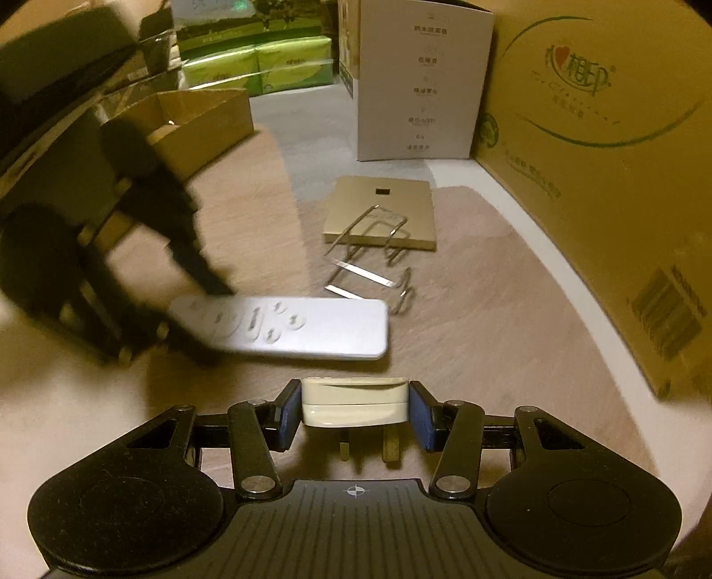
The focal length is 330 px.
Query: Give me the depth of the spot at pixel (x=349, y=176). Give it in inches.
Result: about 12.4 inches
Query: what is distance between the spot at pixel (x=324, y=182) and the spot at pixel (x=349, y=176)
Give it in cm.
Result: about 2.8 centimeters
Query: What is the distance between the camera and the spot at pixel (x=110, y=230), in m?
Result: about 0.251 meters
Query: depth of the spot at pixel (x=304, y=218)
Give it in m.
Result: about 0.273 meters
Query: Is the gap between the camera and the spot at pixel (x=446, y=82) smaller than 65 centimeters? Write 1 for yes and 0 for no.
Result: 1
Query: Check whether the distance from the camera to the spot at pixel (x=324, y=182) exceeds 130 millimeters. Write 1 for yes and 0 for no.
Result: 1
